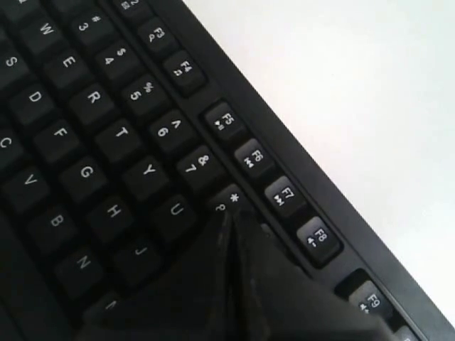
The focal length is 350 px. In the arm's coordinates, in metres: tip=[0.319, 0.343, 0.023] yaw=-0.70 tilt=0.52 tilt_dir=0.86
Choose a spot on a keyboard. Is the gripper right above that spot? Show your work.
Keyboard: at (136, 134)
Where the gripper would land: (230, 251)
Gap right in the image ~ -0.037 m
Gap up in the image ~ 0.044 m
Image right, in the arm's axes = (cos(yaw), sin(yaw)) = (cos(-0.70), sin(-0.70)) = (0.765, -0.644)
Image up, in the arm's axes = (-sin(yaw), cos(yaw)) = (0.644, 0.765)
Move = gap right * image right + gap up * image up = -0.037 * (0.765, -0.644) + 0.044 * (0.644, 0.765) = (0.000, 0.057) m
Target = tip + move = (0.319, 0.343) + (0.000, 0.057) = (0.319, 0.400) m
Distance to move = sqrt(0.000**2 + 0.057**2) = 0.057 m
Lined up (within 0.02 m)? 0.057 >= 0.02, so no
